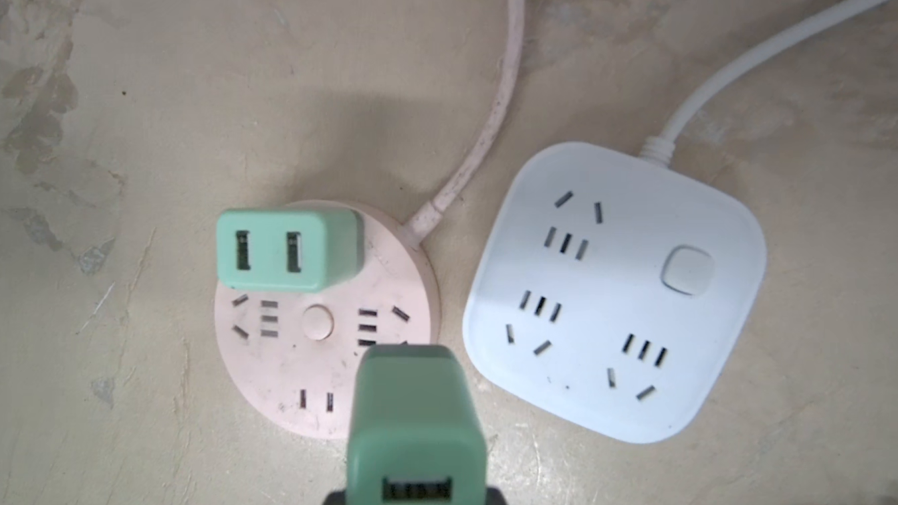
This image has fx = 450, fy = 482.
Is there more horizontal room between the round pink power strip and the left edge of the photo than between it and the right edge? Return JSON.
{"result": "no"}
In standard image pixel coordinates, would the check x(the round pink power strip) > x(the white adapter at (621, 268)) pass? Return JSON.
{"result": "no"}
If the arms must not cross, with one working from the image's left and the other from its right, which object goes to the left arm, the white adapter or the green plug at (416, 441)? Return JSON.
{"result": "the green plug"}
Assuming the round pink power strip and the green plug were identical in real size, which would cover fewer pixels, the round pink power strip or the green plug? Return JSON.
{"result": "the round pink power strip"}
